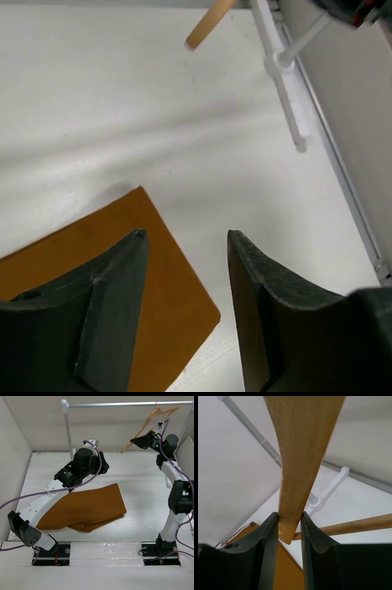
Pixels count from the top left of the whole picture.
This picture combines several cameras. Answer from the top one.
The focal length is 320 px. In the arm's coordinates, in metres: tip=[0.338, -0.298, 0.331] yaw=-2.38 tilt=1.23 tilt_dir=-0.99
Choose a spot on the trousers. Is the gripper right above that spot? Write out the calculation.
Trousers: pixel (168, 286)
Spot straight below the gripper: (91, 276)
Error right in the image: about 0.100 m
Error up in the image: about -0.012 m
Image right, in the arm's axes = (cos(yaw), sin(yaw)) = (cos(-2.38), sin(-2.38)) = (-0.724, -0.690)
Image up, in the arm's axes = (-sin(yaw), cos(yaw)) = (0.690, -0.724)
Move = error right * image right + error up * image up = 0.100 * (-0.724, -0.690) + (-0.012) * (0.690, -0.724) = (-0.081, -0.060) m
Target = tip + move = (0.338, -0.298) + (-0.081, -0.060) = (0.257, -0.358) m
Distance to move = sqrt((-0.081)^2 + (-0.060)^2) = 0.101 m
Lined up (within 0.02 m)? 0.101 >= 0.02, so no
